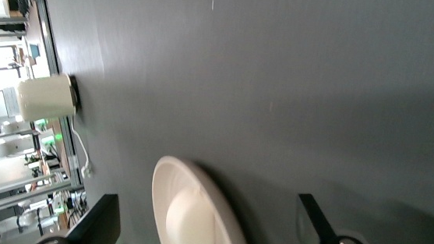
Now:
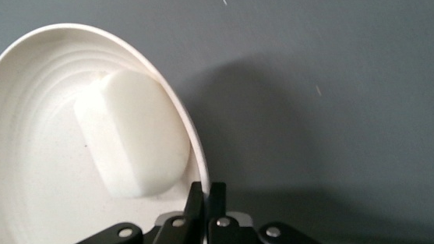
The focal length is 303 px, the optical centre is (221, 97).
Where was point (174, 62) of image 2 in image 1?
[184, 49]
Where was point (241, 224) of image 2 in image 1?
on the gripper
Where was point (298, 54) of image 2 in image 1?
[257, 69]
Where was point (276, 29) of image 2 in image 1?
[245, 42]
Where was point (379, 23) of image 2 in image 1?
[312, 60]
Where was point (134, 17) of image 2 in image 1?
[158, 1]
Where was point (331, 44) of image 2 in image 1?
[279, 67]
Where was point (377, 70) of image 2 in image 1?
[307, 101]
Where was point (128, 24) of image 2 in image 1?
[155, 6]
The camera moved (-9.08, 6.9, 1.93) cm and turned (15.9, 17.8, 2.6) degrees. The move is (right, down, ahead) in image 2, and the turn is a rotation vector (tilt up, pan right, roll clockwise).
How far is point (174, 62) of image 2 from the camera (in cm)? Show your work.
In image 1: (184, 49)
Lens distortion: small
Without the rotation = (184, 49) rotated by (-15.9, -17.8, -2.6) degrees = (81, 138)
Parallax in x = 81 - 174 = -93 px
Pixels from centre = 81 - 221 = -140 px
Depth = (focal length · move right - pixels from centre · move ahead) / parallax = (303 · (-9.08) - (-140) · 1.93) / (-93) = (-2751.24 - (-270.2)) / (-93) = -2481.04 / (-93) = 26.7 cm
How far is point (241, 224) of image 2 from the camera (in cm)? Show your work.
In image 1: it moves with the camera, so can't triangulate
Depth ≈ 12.9 cm
